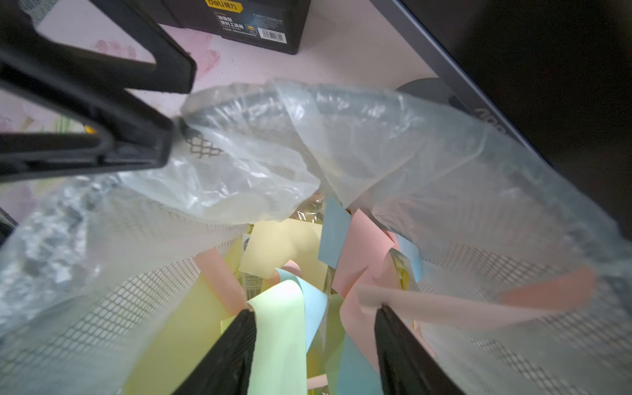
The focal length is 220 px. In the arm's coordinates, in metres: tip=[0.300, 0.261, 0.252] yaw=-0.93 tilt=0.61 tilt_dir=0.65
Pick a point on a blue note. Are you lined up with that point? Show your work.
Blue note: pixel (409, 249)
Where the gripper would land, going straight down: (315, 291)
Offset right in the picture: about 0.081 m
Offset up in the picture: about 0.020 m
Picture right, in the arm's axes = (cos(yaw), sin(yaw)) = (cos(-0.93), sin(-0.93)) = (0.598, -0.802)
Picture up, in the arm's axes = (-sin(yaw), cos(yaw)) = (0.802, 0.598)
Move = offset right * picture right + offset up * picture up = 0.081 * (0.598, -0.802) + 0.020 * (0.802, 0.598) = (0.064, -0.053) m
Goal = tip + move = (0.300, 0.261) + (0.064, -0.053) = (0.364, 0.208) m
Distance to move = sqrt(0.064^2 + (-0.053)^2) = 0.083 m
Lined up (within 0.02 m)? 0.083 >= 0.02, so no
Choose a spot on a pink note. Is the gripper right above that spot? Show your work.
Pink note: pixel (218, 275)
Where the gripper would land, going straight down: (315, 291)
Offset right in the picture: about -0.077 m
Offset up in the picture: about 0.001 m
Picture right, in the arm's axes = (cos(yaw), sin(yaw)) = (cos(-0.93), sin(-0.93)) = (0.598, -0.802)
Picture up, in the arm's axes = (-sin(yaw), cos(yaw)) = (0.802, 0.598)
Move = offset right * picture right + offset up * picture up = -0.077 * (0.598, -0.802) + 0.001 * (0.802, 0.598) = (-0.045, 0.062) m
Goal = tip + move = (0.300, 0.261) + (-0.045, 0.062) = (0.255, 0.323) m
Distance to move = sqrt((-0.045)^2 + 0.062^2) = 0.077 m
Lined up (within 0.02 m)? 0.077 >= 0.02, so no
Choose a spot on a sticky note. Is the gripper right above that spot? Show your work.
Sticky note: pixel (336, 221)
Where the gripper would land, going straight down: (315, 291)
Offset right in the picture: about 0.018 m
Offset up in the picture: about 0.041 m
Picture right, in the arm's axes = (cos(yaw), sin(yaw)) = (cos(-0.93), sin(-0.93)) = (0.598, -0.802)
Picture up, in the arm's axes = (-sin(yaw), cos(yaw)) = (0.802, 0.598)
Move = offset right * picture right + offset up * picture up = 0.018 * (0.598, -0.802) + 0.041 * (0.802, 0.598) = (0.044, 0.010) m
Goal = tip + move = (0.300, 0.261) + (0.044, 0.010) = (0.344, 0.271) m
Distance to move = sqrt(0.044^2 + 0.010^2) = 0.045 m
Lined up (within 0.02 m)? 0.045 >= 0.02, so no
